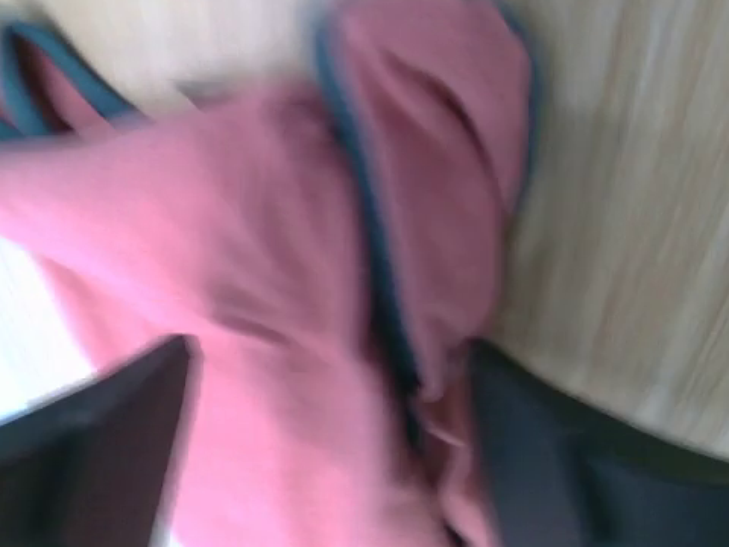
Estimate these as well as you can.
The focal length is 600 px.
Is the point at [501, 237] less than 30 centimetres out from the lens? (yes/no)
yes

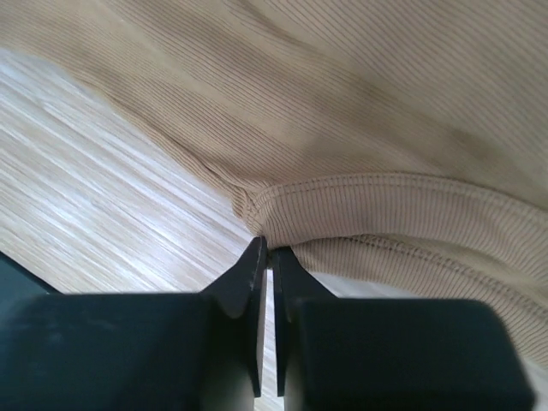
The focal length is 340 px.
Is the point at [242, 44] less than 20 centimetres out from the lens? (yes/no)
yes

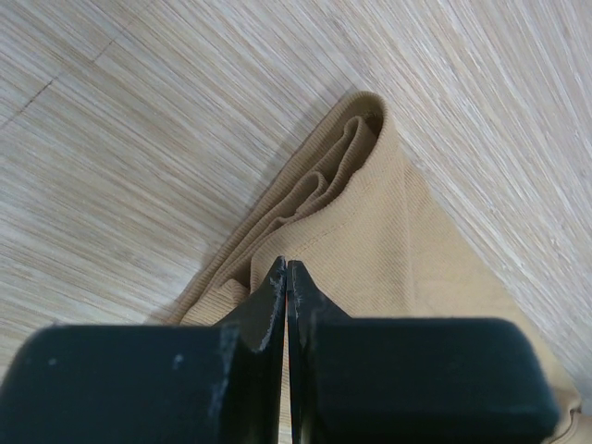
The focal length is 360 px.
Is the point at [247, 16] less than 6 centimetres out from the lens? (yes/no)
no

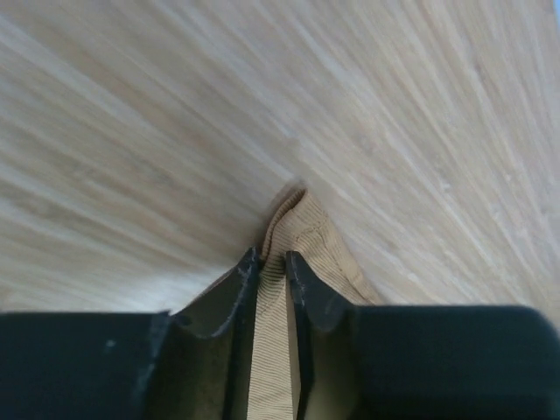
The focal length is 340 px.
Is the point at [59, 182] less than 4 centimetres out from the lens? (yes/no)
no

